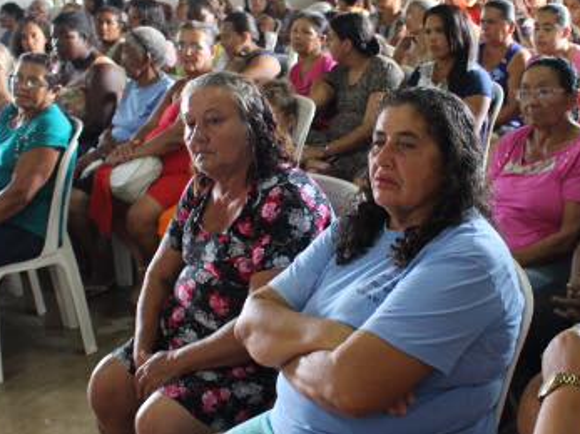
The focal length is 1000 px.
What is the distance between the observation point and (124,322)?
13.2 ft

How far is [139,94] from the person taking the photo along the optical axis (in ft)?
15.0

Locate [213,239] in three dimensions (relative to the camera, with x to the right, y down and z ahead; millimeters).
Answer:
(-180, 53, 2364)

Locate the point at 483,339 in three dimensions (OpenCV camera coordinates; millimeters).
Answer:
(325, 205, 1680)

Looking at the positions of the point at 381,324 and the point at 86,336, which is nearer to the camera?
the point at 381,324

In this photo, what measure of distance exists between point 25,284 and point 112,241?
1.58 ft

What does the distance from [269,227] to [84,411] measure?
1.30 m

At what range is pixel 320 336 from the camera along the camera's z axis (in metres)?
1.75

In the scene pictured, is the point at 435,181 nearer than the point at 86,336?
Yes

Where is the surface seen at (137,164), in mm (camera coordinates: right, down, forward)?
(-612, -213, 4045)

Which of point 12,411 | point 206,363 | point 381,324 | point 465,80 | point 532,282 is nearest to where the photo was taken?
point 381,324

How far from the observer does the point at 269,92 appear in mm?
3730

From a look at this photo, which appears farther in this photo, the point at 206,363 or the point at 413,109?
the point at 206,363

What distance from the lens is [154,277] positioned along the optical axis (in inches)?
99.9

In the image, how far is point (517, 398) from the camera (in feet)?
9.16

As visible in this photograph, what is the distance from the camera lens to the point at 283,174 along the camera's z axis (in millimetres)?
2350

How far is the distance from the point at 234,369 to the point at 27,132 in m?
1.57

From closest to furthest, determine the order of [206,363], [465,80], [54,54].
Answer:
[206,363] < [465,80] < [54,54]

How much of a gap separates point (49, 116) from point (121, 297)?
3.58 feet

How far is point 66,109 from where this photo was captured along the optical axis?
4966 millimetres

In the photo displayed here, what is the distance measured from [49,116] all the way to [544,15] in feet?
7.42

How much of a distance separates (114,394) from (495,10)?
2910 mm

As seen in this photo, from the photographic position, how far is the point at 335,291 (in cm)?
187
